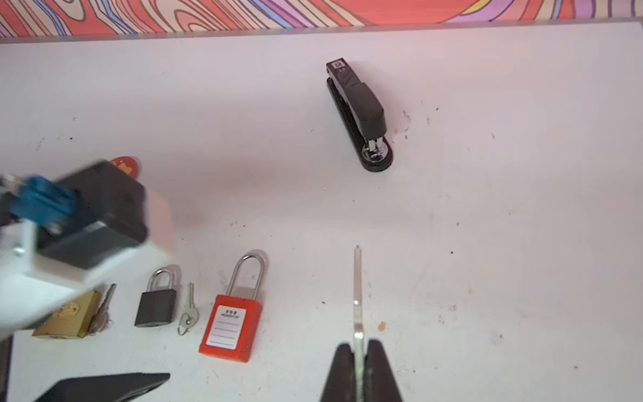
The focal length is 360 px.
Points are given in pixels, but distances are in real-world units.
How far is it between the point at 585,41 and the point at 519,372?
0.393m

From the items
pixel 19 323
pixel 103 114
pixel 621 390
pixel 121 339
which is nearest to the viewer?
pixel 19 323

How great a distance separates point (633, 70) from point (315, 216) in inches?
16.21

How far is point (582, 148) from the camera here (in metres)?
0.357

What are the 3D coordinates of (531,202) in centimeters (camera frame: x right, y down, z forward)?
(21.0, 0.1, 34.4)

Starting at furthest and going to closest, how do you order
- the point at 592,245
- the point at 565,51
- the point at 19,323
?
the point at 565,51 > the point at 592,245 > the point at 19,323

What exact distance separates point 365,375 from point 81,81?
2.182ft

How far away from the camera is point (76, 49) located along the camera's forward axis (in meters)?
0.634

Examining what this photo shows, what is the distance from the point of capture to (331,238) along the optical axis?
375mm

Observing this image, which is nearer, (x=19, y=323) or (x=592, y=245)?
(x=19, y=323)

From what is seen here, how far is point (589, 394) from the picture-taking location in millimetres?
272

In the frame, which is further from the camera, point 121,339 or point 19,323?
point 121,339

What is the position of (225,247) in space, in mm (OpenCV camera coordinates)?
(-98, 43, 396)

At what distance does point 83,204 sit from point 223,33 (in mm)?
520

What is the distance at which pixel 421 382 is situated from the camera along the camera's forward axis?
11.88 inches

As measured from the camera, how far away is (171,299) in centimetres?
37.5

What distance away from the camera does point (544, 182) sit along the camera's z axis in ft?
1.151

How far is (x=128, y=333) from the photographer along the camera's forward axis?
1.239 ft

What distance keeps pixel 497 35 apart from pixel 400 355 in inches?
15.86

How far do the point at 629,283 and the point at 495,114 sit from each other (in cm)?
20.1

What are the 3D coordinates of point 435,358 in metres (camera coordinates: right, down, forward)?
(0.095, 0.120, 0.306)

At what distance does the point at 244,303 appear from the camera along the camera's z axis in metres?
0.344

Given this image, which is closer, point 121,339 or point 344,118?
point 121,339
